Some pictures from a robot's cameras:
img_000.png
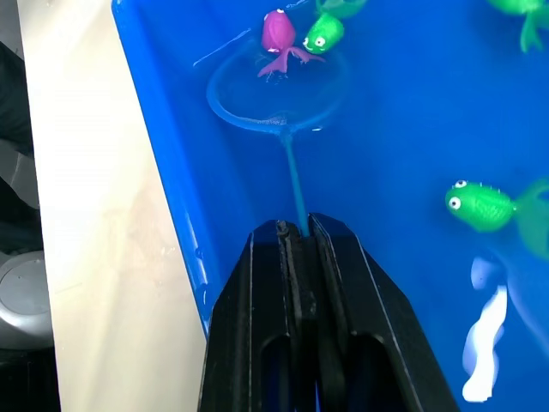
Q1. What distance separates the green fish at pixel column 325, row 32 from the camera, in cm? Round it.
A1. 16 centimeters

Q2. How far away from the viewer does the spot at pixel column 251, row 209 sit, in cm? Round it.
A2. 14 centimeters

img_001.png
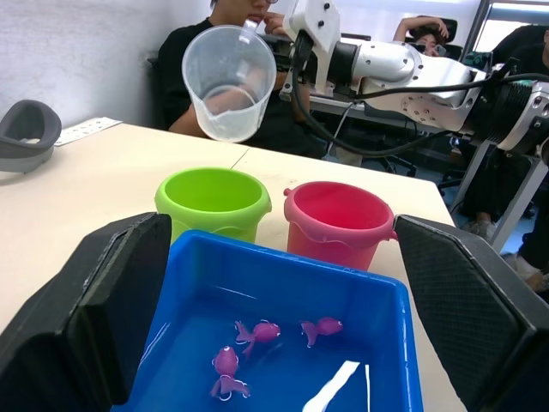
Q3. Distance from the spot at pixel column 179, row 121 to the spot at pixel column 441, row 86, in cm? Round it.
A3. 74 centimeters

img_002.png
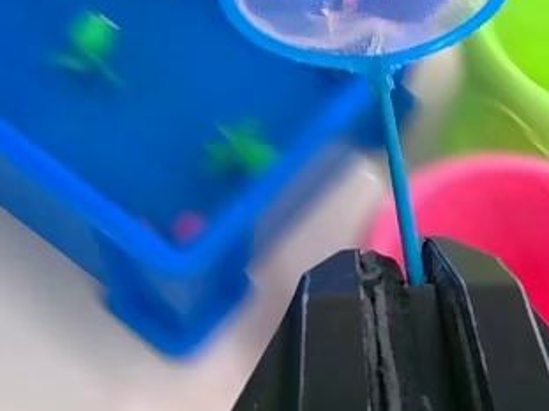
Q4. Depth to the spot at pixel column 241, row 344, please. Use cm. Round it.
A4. 28 centimeters

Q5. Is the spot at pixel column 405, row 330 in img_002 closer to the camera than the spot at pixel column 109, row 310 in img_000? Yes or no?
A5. yes

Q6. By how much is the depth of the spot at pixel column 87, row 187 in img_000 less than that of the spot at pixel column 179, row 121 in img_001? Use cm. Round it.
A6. 69 centimeters

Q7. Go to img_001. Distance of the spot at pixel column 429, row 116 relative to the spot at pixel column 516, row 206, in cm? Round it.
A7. 105 centimeters

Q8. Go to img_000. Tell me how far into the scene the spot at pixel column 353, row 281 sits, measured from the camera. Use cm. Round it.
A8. 6 centimeters

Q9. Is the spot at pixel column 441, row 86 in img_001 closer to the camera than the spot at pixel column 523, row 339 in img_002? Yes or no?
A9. no

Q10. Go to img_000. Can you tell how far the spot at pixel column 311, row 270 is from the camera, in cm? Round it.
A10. 7 centimeters

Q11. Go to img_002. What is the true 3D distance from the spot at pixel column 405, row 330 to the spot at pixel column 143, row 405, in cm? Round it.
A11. 22 centimeters

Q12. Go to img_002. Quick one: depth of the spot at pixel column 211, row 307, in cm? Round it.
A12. 28 centimeters

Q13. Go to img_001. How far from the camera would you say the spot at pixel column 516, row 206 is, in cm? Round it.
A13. 114 centimeters

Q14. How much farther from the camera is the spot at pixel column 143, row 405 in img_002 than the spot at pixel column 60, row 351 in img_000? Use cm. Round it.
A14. 7 centimeters

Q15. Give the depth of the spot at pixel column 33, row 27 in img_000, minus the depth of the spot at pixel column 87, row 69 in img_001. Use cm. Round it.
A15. -45 centimeters

